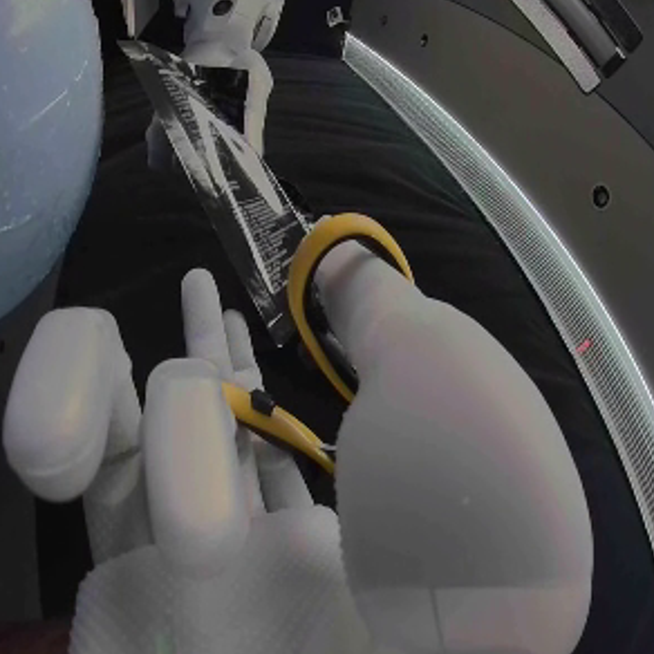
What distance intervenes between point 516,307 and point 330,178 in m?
0.940

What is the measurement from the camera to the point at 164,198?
95.3 centimetres

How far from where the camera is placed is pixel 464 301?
1103 millimetres

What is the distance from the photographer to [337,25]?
2384 millimetres

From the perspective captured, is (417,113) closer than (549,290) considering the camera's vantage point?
No

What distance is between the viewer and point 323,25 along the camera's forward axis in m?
2.360

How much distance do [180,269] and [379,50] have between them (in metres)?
2.265

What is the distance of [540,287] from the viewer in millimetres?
1282

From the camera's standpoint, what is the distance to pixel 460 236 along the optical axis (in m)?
1.346

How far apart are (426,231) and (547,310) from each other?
69.2 centimetres

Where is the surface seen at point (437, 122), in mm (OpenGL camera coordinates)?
(700, 1062, -1719)

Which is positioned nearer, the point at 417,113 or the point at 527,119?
the point at 527,119

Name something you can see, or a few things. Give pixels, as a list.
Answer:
- packet (222, 175)

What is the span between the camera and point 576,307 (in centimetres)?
111.9

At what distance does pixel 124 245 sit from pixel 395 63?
2.127 m

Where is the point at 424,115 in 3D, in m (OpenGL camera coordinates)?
(0.644, 1.147, -1.808)

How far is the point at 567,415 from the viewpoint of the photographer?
3.183ft
